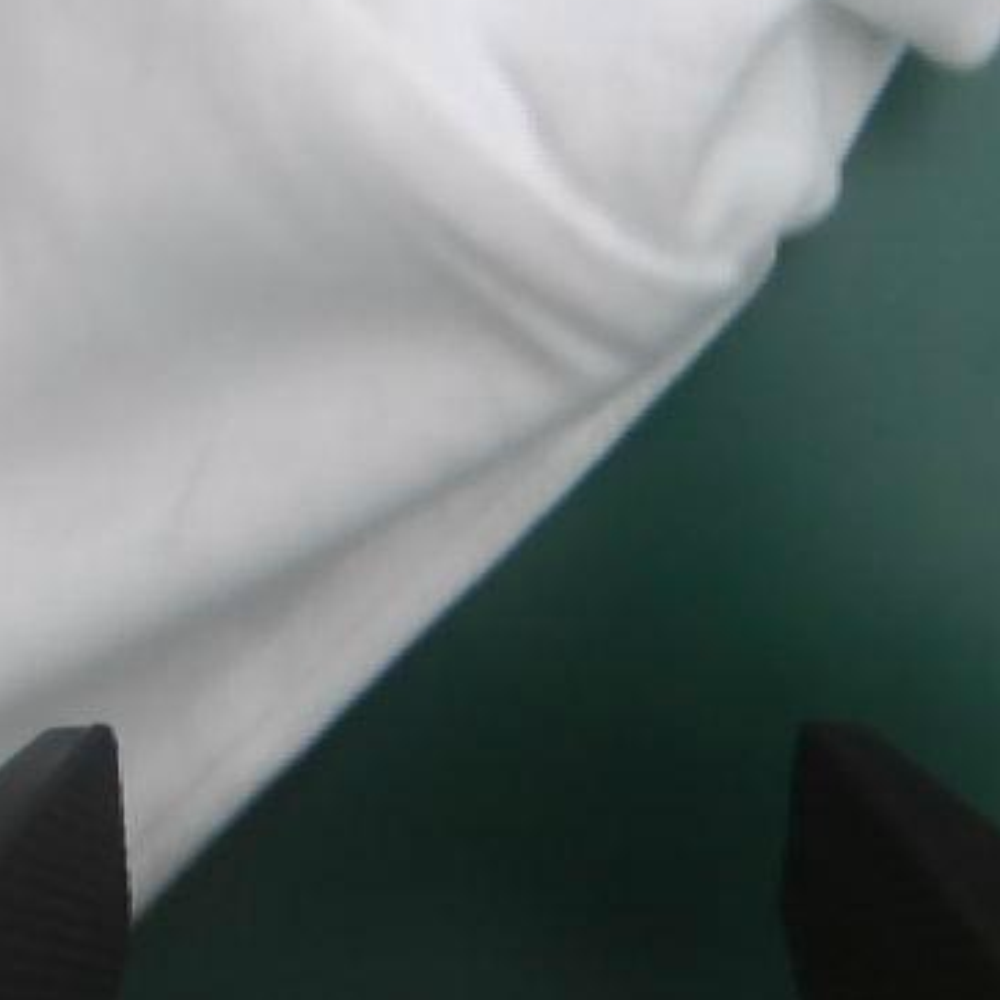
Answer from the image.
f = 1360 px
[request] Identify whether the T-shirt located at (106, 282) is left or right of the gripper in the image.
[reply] Left.
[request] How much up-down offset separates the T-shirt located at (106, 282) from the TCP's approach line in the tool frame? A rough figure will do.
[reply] 4 centimeters up.
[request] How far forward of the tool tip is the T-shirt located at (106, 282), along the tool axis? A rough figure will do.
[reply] Roughly 3 centimeters.
